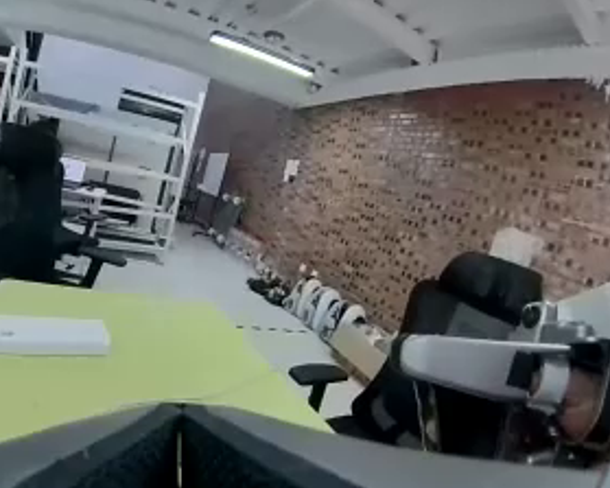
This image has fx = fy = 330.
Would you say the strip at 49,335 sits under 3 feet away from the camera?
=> Yep
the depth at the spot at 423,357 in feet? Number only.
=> 0.6
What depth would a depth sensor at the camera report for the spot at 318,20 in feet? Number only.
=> 9.9
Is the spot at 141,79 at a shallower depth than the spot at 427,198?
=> Nope
